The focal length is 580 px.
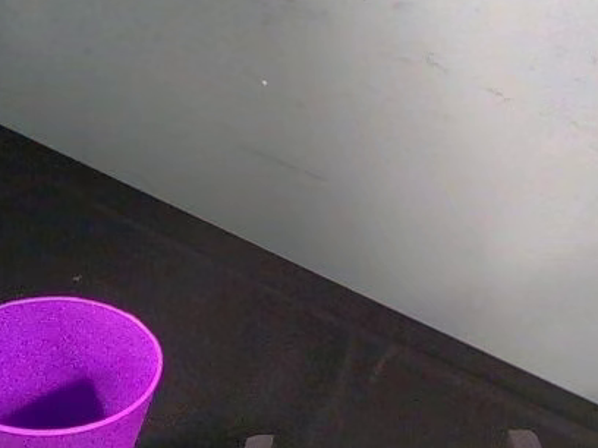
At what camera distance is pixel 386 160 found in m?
0.693

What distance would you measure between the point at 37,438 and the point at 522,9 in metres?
0.586

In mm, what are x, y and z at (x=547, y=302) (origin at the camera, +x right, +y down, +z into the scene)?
(301, 95, 673)

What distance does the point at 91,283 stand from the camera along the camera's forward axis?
368mm

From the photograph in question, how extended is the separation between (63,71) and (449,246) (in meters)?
0.582

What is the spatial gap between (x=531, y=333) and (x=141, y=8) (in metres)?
0.640

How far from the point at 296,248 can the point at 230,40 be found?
0.911 feet

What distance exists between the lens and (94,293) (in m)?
0.360

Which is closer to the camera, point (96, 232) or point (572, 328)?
point (96, 232)

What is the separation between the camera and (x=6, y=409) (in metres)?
0.217

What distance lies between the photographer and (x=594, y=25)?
55.8 cm

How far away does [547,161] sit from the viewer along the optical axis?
619 millimetres

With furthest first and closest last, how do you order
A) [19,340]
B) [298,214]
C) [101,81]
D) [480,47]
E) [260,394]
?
[101,81], [298,214], [480,47], [260,394], [19,340]

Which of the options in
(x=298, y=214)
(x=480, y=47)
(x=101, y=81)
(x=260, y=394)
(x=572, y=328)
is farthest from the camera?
(x=101, y=81)

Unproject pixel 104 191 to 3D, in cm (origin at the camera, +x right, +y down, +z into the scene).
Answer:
(-14.6, -2.5, 45.2)

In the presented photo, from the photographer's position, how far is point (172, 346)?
0.341 meters

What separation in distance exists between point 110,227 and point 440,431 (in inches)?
10.20

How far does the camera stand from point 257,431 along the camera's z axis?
30.2 centimetres

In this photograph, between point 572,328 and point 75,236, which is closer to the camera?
point 75,236

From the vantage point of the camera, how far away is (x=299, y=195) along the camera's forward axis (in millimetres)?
756

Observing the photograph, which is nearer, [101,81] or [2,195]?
[2,195]

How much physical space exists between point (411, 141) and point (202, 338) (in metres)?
0.407

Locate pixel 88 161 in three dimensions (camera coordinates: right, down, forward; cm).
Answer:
(-30.6, -9.1, 87.8)
